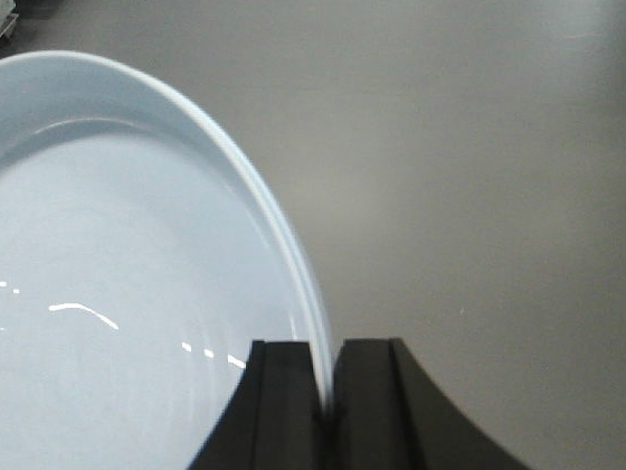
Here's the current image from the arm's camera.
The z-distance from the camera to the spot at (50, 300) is 0.160 meters.
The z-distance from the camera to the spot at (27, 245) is 0.164 meters.
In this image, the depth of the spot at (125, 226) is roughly 0.152 meters.
